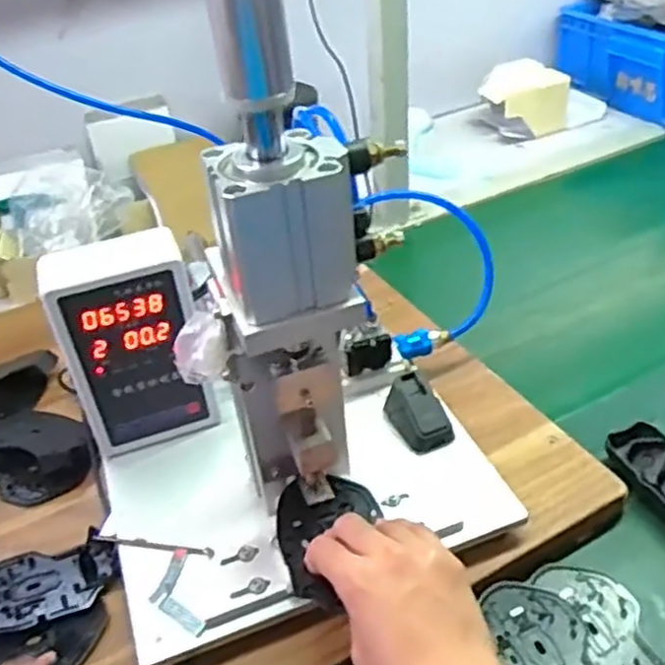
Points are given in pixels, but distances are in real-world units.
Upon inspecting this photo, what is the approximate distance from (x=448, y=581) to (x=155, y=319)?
1.030 feet

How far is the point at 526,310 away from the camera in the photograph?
1087 millimetres

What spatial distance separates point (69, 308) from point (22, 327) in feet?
1.00

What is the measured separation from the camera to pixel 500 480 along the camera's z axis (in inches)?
23.75

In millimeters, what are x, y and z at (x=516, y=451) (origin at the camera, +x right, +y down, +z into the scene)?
(162, 105, 656)

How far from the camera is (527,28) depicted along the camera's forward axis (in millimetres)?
1310

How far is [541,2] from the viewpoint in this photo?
130.2 cm

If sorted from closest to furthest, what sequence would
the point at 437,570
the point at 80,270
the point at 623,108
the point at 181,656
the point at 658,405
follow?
the point at 437,570 → the point at 181,656 → the point at 80,270 → the point at 658,405 → the point at 623,108

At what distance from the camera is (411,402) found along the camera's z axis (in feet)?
2.12

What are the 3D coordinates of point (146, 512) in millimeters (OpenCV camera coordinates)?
(-152, 147, 612)

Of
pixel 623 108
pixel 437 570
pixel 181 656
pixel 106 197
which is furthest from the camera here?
pixel 623 108

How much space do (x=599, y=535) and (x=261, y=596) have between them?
0.29 meters

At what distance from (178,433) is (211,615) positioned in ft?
0.62

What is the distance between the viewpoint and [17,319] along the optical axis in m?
0.86

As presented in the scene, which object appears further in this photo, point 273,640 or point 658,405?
point 658,405

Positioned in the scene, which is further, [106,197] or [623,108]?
[623,108]

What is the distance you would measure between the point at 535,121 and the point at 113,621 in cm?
100.3

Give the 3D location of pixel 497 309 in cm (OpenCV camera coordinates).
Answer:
(23.8, -3.3, 107.5)

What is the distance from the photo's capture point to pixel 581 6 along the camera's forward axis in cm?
132.8

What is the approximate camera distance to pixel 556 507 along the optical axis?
60.7 centimetres

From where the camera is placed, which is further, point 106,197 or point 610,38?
point 610,38

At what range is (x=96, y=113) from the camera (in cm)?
101.7

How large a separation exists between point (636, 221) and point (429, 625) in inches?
34.65
